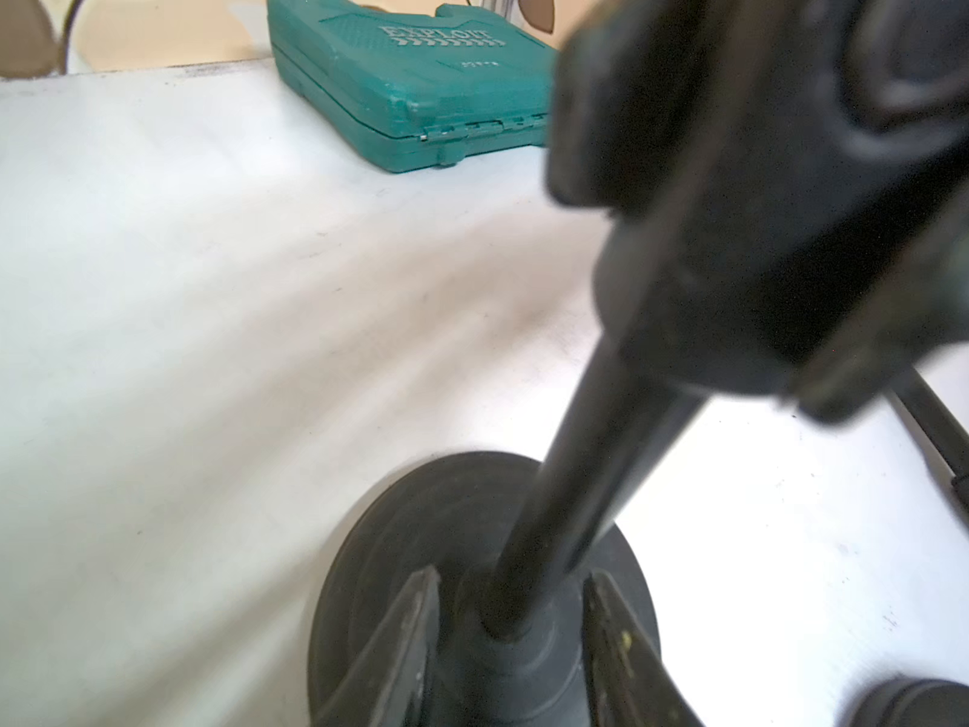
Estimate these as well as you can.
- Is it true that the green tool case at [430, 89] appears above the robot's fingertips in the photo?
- Yes.
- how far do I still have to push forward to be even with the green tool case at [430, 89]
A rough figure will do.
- Roughly 10 inches.
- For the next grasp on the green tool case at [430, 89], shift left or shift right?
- Left, that's it.
